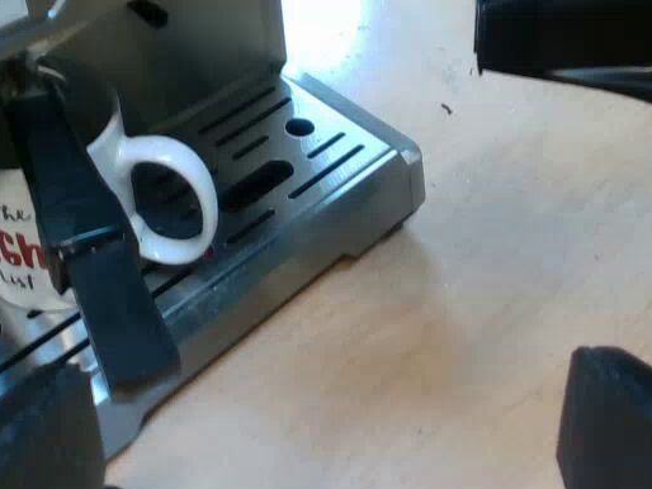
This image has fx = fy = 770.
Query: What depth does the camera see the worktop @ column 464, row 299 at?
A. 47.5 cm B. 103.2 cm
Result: A. 47.5 cm
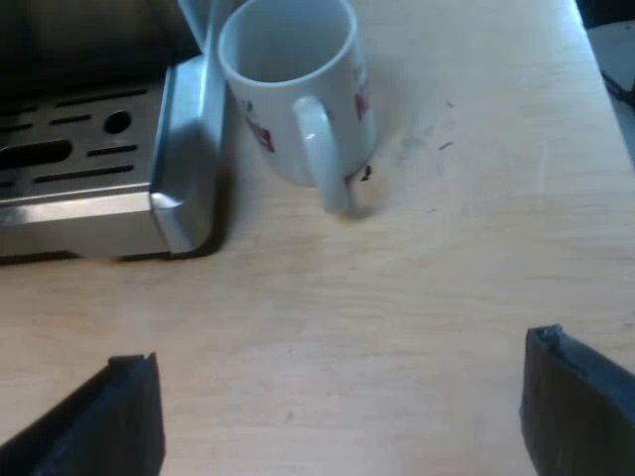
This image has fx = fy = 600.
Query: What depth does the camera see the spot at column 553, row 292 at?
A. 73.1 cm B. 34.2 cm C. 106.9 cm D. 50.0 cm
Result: B. 34.2 cm
